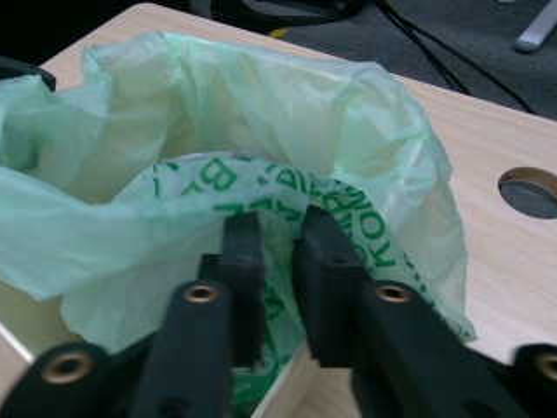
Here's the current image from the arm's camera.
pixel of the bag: (249,187)
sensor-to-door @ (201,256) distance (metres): Not in view
